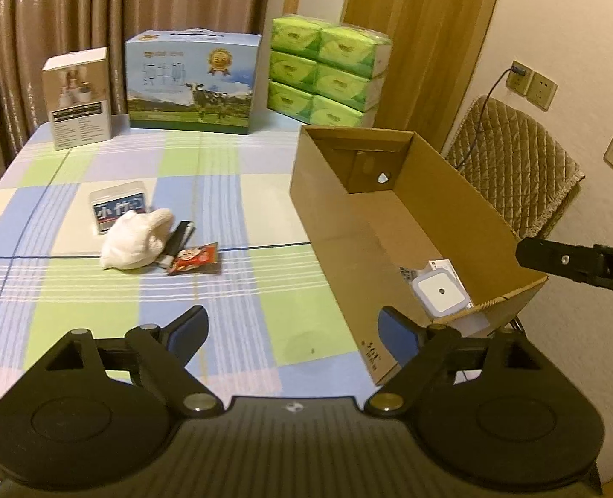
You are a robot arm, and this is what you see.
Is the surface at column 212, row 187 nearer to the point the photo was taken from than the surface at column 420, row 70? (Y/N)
Y
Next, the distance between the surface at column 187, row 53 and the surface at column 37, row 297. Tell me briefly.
Roughly 19.7in.
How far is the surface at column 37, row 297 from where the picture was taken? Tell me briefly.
11.7in from the camera.
